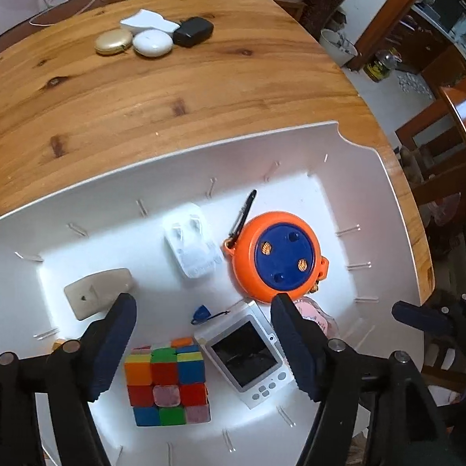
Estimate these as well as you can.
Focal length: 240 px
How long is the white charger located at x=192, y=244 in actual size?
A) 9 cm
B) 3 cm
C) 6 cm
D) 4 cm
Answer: C
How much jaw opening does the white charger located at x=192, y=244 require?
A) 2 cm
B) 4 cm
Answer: B
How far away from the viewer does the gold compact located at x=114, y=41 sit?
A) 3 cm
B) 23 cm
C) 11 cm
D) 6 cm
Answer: B
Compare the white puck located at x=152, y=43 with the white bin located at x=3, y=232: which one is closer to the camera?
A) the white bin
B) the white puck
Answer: A
